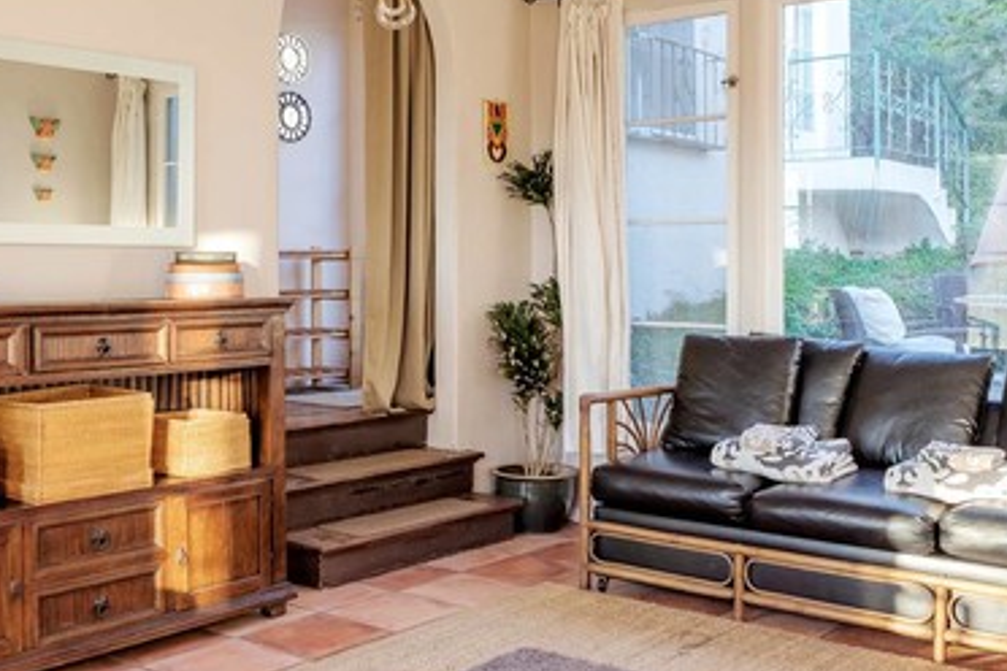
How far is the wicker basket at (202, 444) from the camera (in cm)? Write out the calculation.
Edge pixels: (152, 445), (252, 445)
True span ≈ 32.3 cm
Span in pixels = 252 - 152 = 100 px
Focal length ≈ 1190 px
Distance = focal length · true span / span in pixels = 1190 · 32.3 / 100 = 384.4 cm
